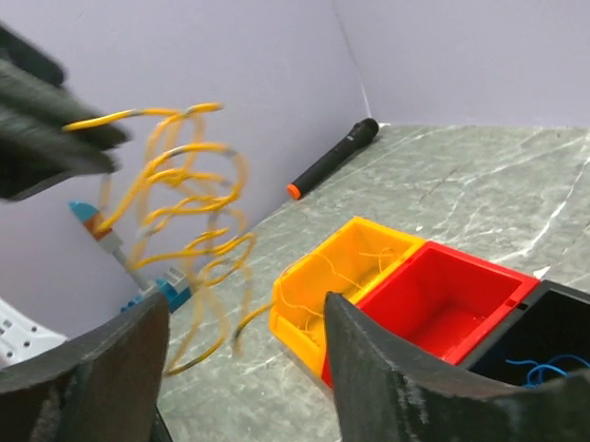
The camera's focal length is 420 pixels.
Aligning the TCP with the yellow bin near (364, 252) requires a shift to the right.
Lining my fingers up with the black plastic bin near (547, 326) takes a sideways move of 23.9 centimetres to the right.
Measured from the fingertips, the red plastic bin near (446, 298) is 37.0 centimetres away.
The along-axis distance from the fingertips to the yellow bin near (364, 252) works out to 26.6 centimetres.
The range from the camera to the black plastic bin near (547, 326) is 33.7 centimetres.
